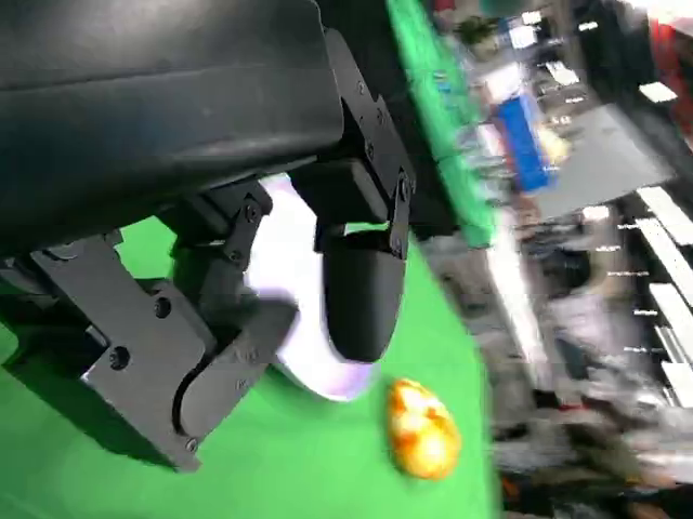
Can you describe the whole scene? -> A black robotic gripper reaches over a bright green surface, with a pale plate-like item beneath it and an orange and yellow bread-like item nearby. The background is a blurry, tilted view of a cluttered indoor room with bright lights.
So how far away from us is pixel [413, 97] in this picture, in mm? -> 864
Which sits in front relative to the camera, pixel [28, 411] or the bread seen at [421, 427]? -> pixel [28, 411]
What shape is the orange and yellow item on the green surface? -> It is a rounded, slightly elongated oval.
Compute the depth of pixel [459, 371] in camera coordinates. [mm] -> 737
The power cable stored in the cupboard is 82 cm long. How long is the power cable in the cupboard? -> The power cable in the cupboard is 82 cm long.
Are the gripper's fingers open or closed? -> Open
